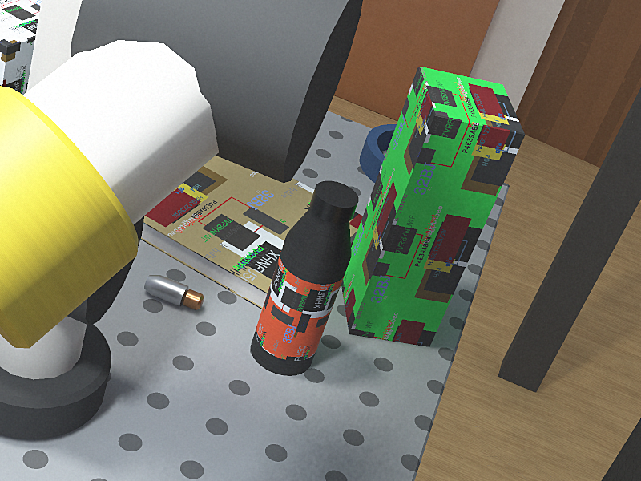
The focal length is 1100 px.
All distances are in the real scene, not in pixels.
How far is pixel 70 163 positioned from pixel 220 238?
20.90 inches

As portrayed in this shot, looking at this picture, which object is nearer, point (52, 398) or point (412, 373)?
point (52, 398)

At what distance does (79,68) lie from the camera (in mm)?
359

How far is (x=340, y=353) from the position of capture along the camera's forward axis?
82.2 centimetres

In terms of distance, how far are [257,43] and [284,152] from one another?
1.47 inches

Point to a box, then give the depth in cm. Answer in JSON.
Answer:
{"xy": [429, 205], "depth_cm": 77.5}

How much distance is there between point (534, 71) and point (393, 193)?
8.242ft

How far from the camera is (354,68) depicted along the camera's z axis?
121.56 inches

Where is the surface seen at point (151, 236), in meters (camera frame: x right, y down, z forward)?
(-0.133, -0.003, 0.861)

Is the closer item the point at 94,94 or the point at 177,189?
the point at 94,94

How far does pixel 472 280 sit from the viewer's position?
3.110ft

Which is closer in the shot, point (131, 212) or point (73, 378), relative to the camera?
point (131, 212)

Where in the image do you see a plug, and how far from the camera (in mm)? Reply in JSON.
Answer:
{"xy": [173, 292], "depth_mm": 804}

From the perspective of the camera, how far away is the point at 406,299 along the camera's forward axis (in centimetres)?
82.6

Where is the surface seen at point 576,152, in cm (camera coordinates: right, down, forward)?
(76.0, -26.0, 326.2)

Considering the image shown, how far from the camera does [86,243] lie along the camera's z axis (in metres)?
0.344

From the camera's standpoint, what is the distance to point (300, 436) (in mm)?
742

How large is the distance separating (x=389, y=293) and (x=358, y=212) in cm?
17.8

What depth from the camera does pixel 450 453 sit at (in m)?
2.107
